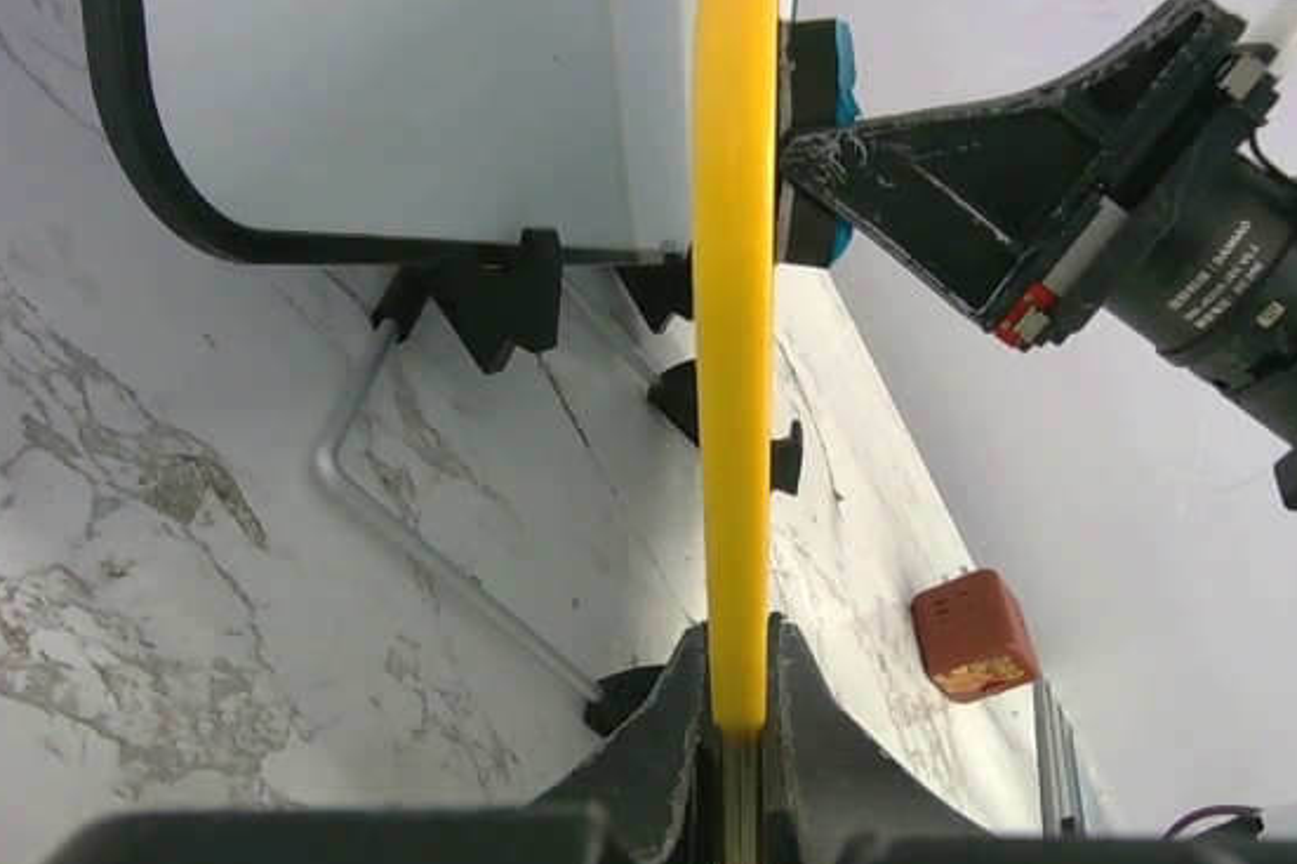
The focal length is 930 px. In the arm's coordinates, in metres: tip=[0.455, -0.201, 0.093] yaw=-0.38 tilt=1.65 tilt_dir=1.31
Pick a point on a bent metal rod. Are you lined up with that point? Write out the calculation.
Bent metal rod: at (436, 559)
Spot straight below the gripper: (393, 803)
Gap right in the image ≈ -0.011 m (as if seen from straight overhead; perspective puts the point's pixel right of the landing spot)
Gap up in the image ≈ 0.059 m
Image right, in the arm's axes = (cos(yaw), sin(yaw)) = (cos(-0.38), sin(-0.38)) = (0.929, -0.371)
Image up, in the arm's axes = (-sin(yaw), cos(yaw)) = (0.371, 0.929)
Move = gap right × image right + gap up × image up = -0.011 × (0.929, -0.371) + 0.059 × (0.371, 0.929) = (0.012, 0.059) m
Goal = tip + move = (0.455, -0.201) + (0.012, 0.059) = (0.467, -0.142) m
Length of the move = √(0.012² + 0.059²) = 0.060 m
Lined up (within 0.02 m)? 0.060 ≥ 0.02, so no
